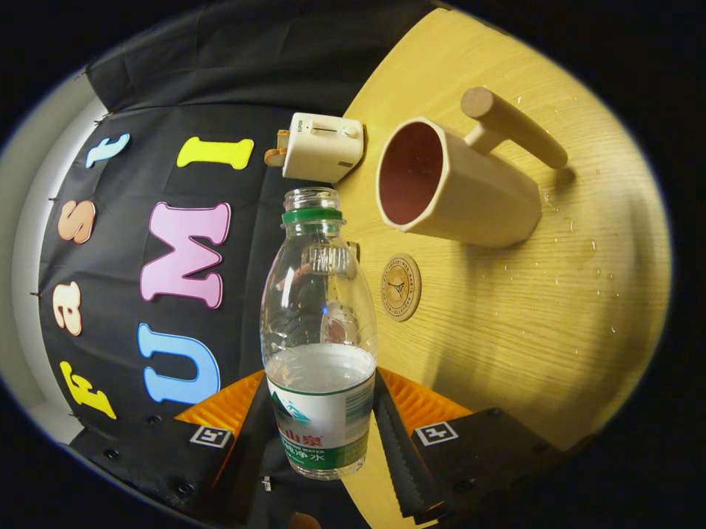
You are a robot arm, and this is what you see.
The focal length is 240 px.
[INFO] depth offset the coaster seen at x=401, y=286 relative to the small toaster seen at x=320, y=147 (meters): -0.110
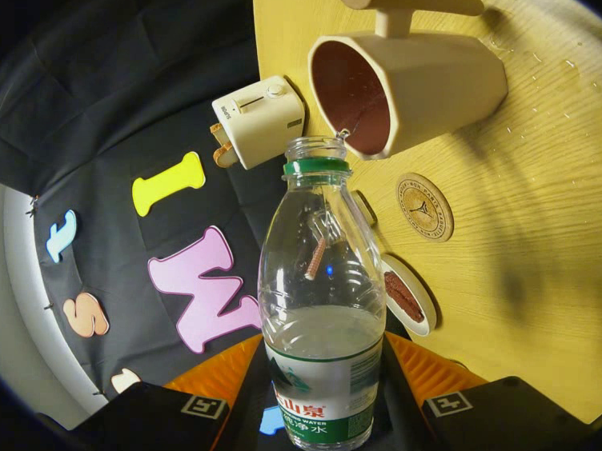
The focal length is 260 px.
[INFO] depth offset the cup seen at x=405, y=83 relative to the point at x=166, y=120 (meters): -0.841
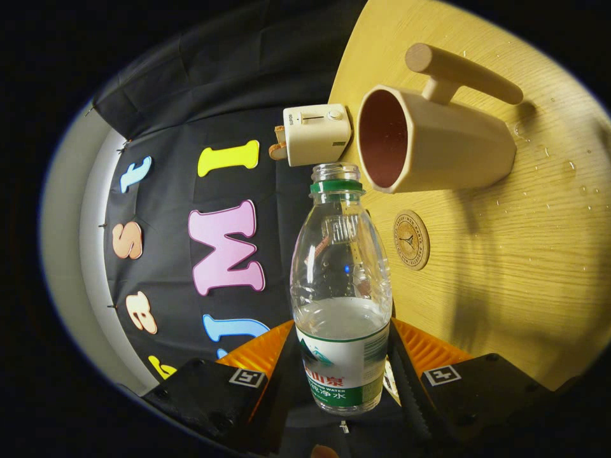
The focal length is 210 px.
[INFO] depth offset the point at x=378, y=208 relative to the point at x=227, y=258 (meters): -0.338
